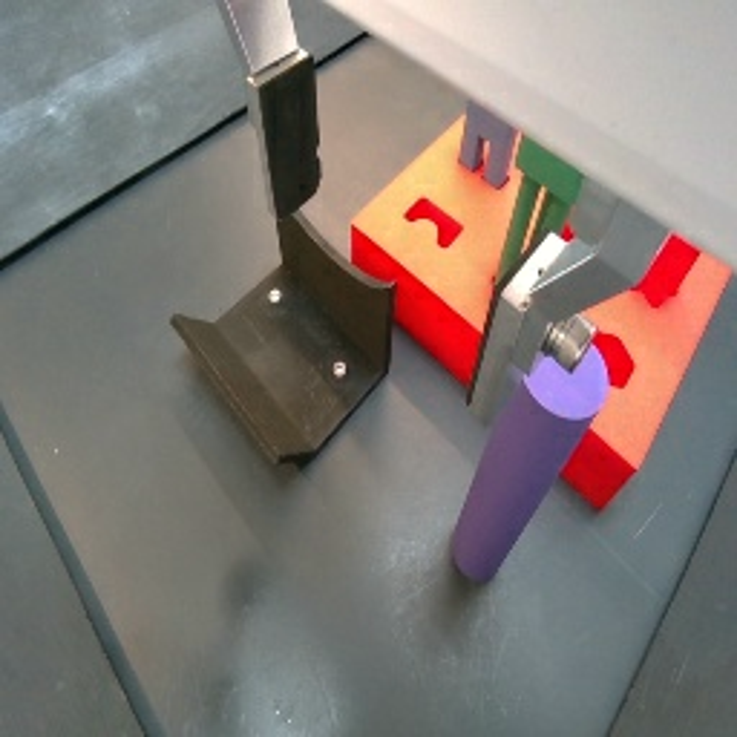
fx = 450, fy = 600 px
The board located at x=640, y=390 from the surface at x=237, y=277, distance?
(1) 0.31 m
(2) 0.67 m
(1) 0.31 m

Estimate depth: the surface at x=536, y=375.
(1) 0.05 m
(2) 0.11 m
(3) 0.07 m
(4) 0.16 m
(4) 0.16 m

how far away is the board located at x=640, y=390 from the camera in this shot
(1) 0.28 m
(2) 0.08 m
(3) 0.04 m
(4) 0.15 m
(1) 0.28 m

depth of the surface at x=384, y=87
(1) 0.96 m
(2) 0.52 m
(2) 0.52 m

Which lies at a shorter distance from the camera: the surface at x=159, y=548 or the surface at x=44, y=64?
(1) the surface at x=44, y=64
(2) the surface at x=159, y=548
(2) the surface at x=159, y=548

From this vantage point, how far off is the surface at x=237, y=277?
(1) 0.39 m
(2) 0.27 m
(1) 0.39 m

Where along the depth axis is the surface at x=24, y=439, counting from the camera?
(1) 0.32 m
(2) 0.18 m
(1) 0.32 m

